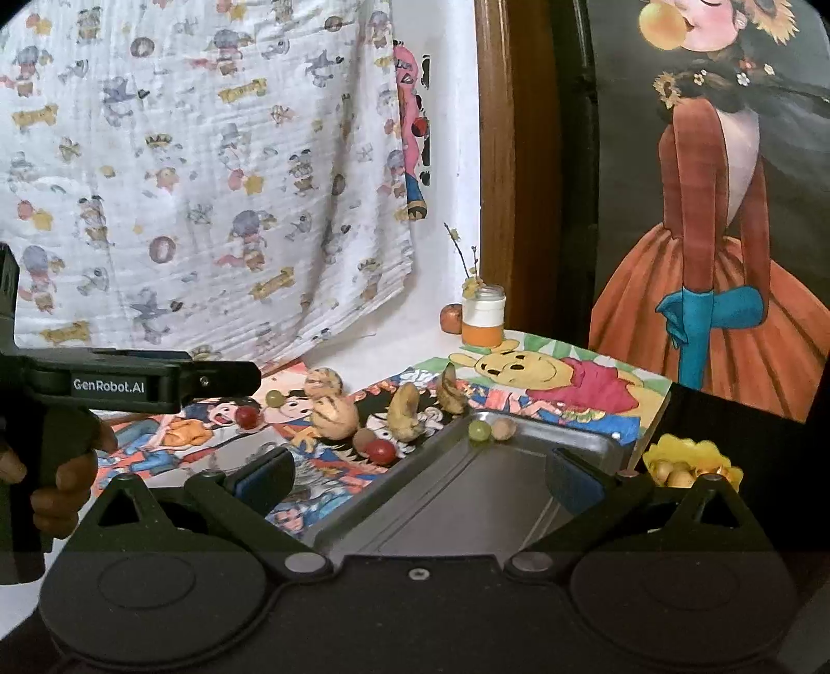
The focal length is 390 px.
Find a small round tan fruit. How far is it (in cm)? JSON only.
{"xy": [335, 417], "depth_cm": 42.5}
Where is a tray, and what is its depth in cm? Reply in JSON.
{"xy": [459, 497], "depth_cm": 35.5}
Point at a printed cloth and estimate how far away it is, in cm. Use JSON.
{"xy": [206, 188], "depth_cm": 41.1}
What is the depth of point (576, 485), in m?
0.10
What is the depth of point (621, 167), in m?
0.69
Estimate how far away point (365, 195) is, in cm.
59.9
